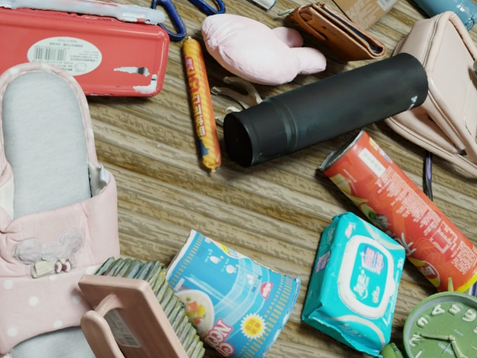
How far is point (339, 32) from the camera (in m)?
0.840
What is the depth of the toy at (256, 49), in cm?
81.0
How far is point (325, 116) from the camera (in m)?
0.752
